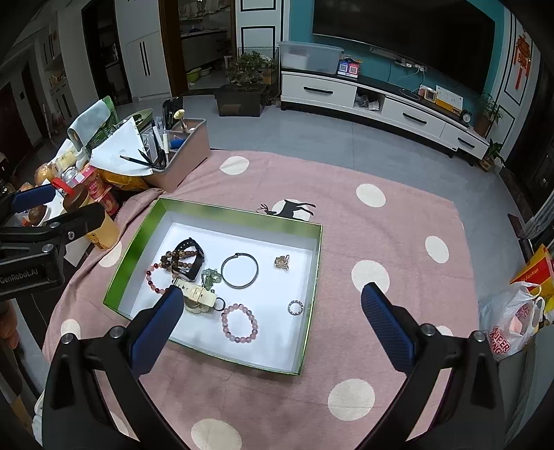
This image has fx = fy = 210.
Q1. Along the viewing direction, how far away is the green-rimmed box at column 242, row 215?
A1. Looks like 31.9 centimeters.

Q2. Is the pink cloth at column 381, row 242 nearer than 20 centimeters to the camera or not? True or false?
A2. false

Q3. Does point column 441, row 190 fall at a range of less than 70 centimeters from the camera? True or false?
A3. false

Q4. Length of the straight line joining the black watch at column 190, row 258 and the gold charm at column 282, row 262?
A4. About 15.6 centimeters apart.

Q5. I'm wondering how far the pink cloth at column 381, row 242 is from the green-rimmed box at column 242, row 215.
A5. Approximately 26.1 centimeters.

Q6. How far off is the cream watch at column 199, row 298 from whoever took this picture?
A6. Approximately 25.1 centimeters.

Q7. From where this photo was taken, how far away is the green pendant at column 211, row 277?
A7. 31.9 centimeters, roughly.

